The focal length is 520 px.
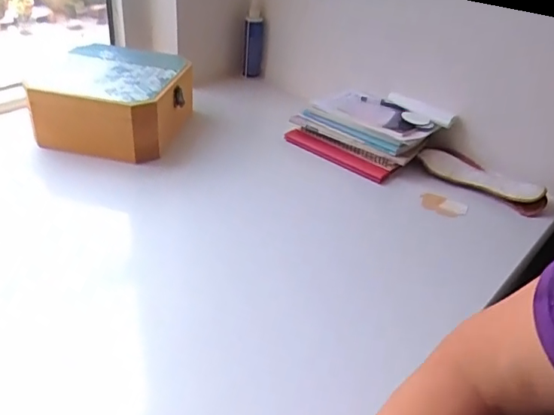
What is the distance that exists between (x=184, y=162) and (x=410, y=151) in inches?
17.19

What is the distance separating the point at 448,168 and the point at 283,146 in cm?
31.0

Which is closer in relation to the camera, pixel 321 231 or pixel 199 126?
pixel 199 126

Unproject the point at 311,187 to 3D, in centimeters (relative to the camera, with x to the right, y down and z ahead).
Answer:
(6.9, -4.1, 105.0)

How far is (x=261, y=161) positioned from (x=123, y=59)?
0.324m

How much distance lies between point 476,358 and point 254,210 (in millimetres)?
837

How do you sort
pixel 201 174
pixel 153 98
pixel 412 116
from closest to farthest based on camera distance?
pixel 153 98 < pixel 412 116 < pixel 201 174

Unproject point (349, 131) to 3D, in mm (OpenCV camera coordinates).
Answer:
(134, -142, 962)

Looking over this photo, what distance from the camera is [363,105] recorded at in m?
1.028

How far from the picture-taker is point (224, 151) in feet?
3.345

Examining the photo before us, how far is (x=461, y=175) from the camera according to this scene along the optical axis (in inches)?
38.21

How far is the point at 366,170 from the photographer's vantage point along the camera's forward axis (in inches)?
36.61

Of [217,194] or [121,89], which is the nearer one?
[121,89]

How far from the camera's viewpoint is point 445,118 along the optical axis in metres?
1.191

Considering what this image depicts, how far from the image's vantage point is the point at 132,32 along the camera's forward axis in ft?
3.854

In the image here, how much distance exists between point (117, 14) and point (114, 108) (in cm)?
32.5

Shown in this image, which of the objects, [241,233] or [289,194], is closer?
[289,194]

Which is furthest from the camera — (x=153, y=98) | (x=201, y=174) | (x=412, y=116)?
(x=201, y=174)

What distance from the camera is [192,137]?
1000 mm

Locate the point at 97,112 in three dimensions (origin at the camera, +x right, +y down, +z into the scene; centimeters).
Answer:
(-28.1, -14.9, 79.9)

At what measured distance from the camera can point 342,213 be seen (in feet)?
3.609

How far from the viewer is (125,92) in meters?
0.835
